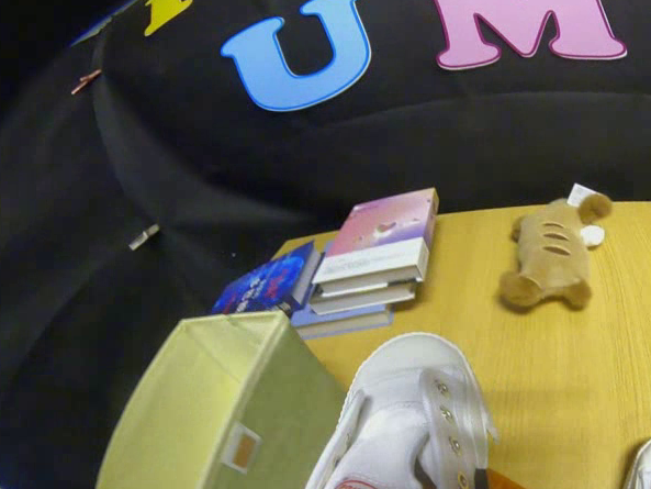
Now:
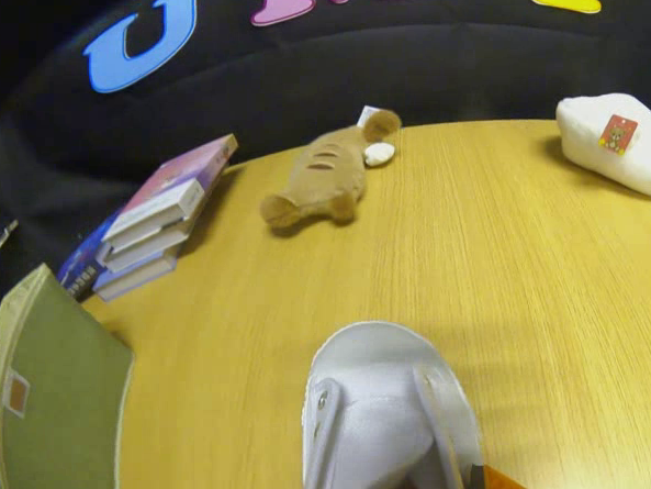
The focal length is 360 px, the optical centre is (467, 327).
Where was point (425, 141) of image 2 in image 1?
[623, 221]
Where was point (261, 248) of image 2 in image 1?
[495, 320]
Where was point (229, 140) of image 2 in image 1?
[433, 194]
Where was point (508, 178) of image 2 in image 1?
out of view
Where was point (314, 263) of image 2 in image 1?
[556, 344]
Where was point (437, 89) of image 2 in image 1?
[622, 165]
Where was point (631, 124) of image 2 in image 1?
out of view
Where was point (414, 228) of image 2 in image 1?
[642, 318]
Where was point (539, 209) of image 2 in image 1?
out of view
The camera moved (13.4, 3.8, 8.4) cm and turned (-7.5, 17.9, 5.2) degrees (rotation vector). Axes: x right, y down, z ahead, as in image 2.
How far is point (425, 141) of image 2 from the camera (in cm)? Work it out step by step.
Same point in image 1: (623, 221)
Lens distortion: too large to triangulate
Estimated depth ≈ 50.6 cm
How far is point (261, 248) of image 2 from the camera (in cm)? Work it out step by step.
Same point in image 1: (495, 320)
Lens distortion: too large to triangulate
Estimated depth ≈ 37.3 cm
